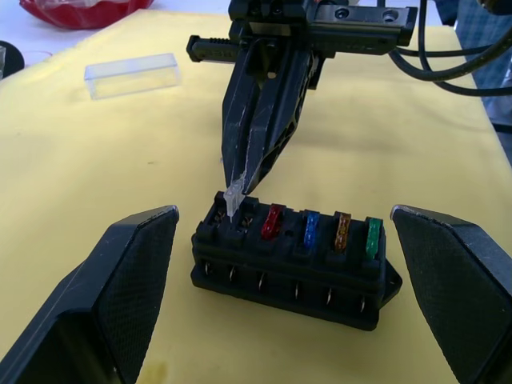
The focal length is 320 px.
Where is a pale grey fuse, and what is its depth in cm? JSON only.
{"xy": [233, 202], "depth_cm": 15.8}
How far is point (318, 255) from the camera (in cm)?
14.6
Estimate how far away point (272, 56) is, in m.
0.153
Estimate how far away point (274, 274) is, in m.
0.151
